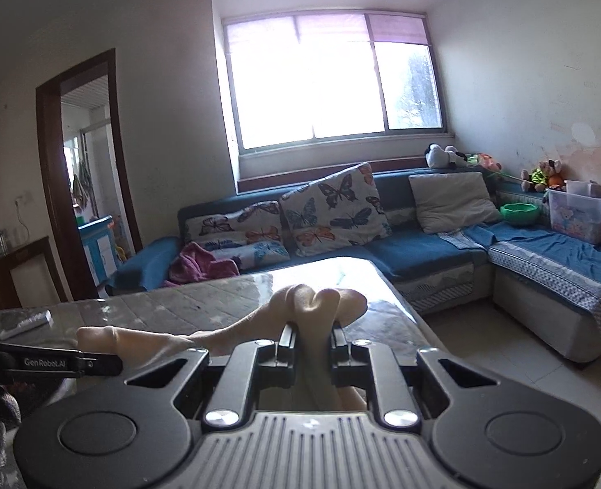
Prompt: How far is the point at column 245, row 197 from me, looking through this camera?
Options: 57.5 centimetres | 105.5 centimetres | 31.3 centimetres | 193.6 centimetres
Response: 193.6 centimetres

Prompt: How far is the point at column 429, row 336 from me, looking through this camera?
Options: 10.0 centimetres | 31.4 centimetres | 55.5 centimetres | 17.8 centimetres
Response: 31.4 centimetres

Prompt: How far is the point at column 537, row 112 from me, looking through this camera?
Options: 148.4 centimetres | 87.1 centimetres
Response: 148.4 centimetres

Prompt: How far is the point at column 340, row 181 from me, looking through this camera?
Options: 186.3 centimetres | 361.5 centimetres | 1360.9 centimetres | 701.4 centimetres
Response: 186.3 centimetres

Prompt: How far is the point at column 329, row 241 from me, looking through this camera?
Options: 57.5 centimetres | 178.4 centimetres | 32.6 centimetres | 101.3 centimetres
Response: 178.4 centimetres

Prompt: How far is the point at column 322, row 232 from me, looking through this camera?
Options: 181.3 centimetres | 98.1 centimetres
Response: 181.3 centimetres

